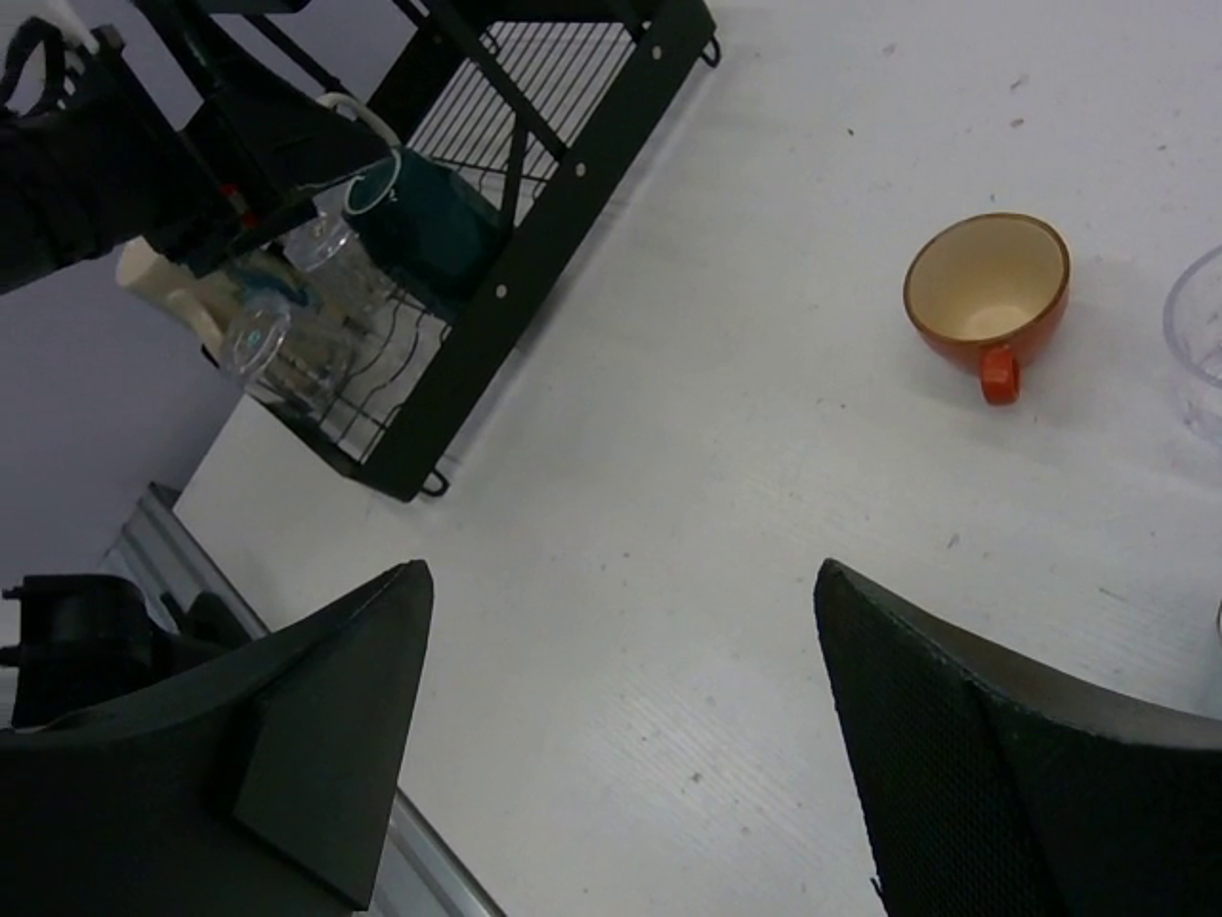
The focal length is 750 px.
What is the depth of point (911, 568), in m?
0.34
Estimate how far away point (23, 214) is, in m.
0.29
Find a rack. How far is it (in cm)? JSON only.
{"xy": [575, 96], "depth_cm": 60.6}
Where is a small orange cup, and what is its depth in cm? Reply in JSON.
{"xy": [986, 285], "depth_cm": 34.4}
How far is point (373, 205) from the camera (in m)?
0.43
